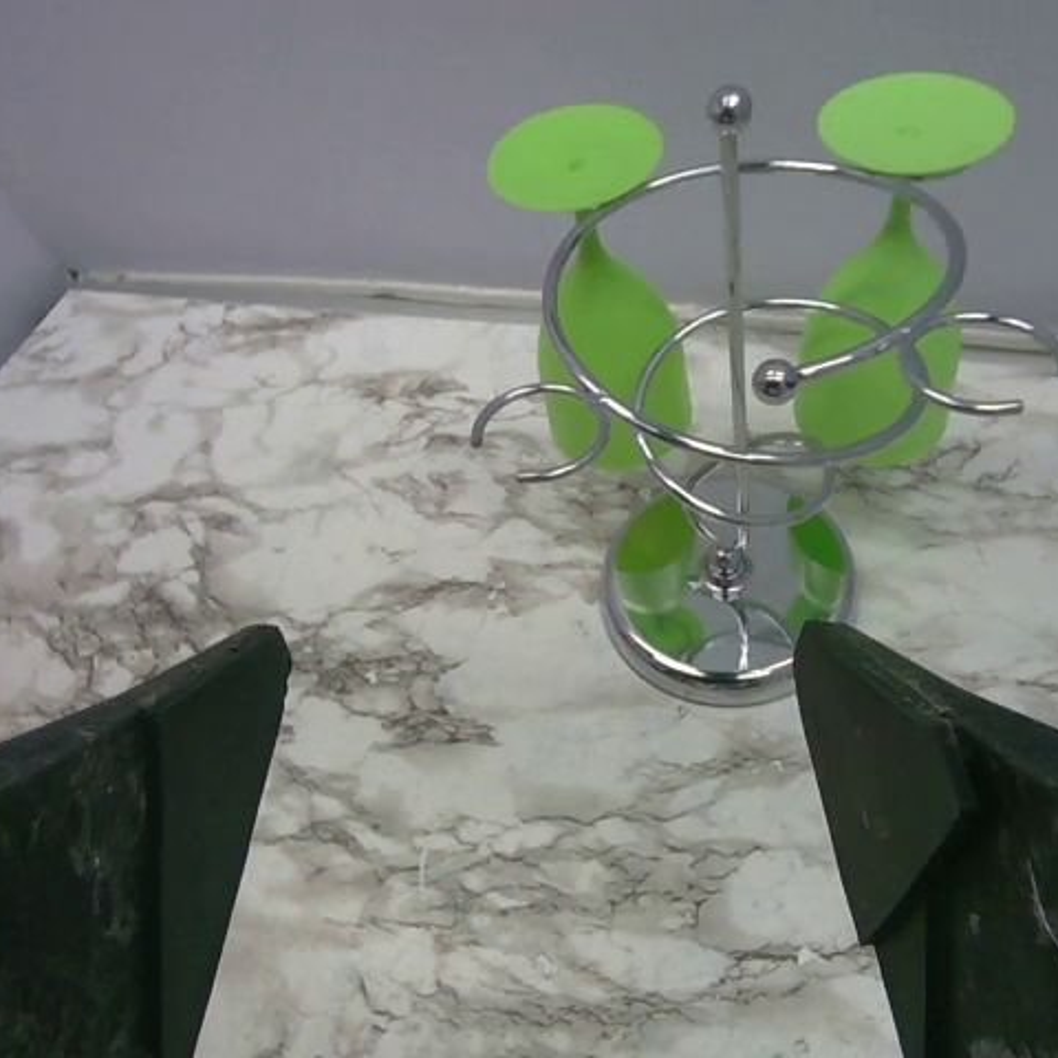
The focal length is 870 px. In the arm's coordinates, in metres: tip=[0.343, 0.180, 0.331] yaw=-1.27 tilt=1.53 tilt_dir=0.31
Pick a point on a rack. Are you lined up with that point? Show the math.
Rack: pixel (735, 646)
Spot straight below the gripper: (674, 976)
Error right in the picture ~ 0.047 m
Error up in the picture ~ 0.157 m
Picture right, in the arm's axes = (cos(yaw), sin(yaw)) = (cos(-1.27), sin(-1.27)) = (0.296, -0.955)
Picture up, in the arm's axes = (-sin(yaw), cos(yaw)) = (0.955, 0.296)
Move = error right * picture right + error up * picture up = 0.047 * (0.296, -0.955) + 0.157 * (0.955, 0.296) = (0.164, 0.002) m
Goal = tip + move = (0.343, 0.180) + (0.164, 0.002) = (0.507, 0.182) m
Length of the move = sqrt(0.164**2 + 0.002**2) = 0.164 m
Lined up (within 0.02 m)? 0.164 >= 0.02, so no
